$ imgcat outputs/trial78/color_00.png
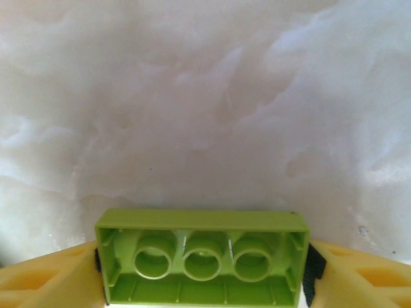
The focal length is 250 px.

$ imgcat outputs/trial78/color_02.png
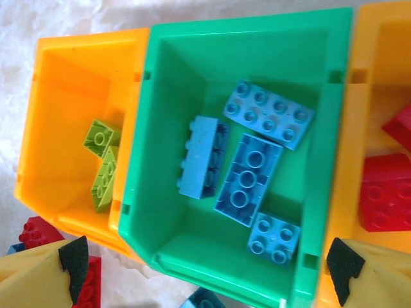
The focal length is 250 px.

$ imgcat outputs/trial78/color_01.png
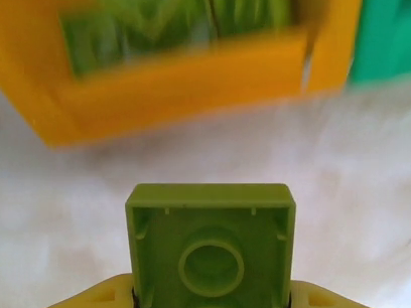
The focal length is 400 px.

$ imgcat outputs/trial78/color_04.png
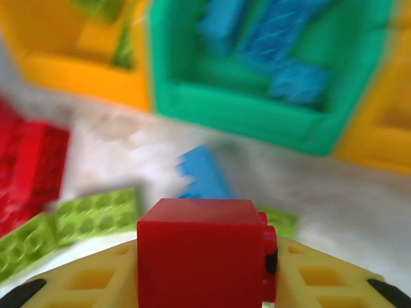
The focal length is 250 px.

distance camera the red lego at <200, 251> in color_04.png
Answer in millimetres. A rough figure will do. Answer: Approx. 73 millimetres
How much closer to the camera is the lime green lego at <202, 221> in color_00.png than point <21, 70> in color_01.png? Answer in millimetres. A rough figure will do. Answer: 50 millimetres
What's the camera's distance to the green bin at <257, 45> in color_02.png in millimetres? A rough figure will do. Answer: Approx. 150 millimetres
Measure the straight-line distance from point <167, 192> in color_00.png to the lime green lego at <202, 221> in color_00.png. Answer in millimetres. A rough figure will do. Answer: Approx. 17 millimetres
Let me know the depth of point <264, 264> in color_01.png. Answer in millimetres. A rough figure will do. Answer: Approx. 80 millimetres
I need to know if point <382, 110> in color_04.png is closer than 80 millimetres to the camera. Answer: No
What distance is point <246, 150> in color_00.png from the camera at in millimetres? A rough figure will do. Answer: Approx. 81 millimetres
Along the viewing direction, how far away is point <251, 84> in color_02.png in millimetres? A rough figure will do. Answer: Approx. 196 millimetres
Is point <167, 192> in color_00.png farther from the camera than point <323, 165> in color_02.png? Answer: No
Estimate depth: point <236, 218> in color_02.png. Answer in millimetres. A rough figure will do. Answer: Approx. 189 millimetres
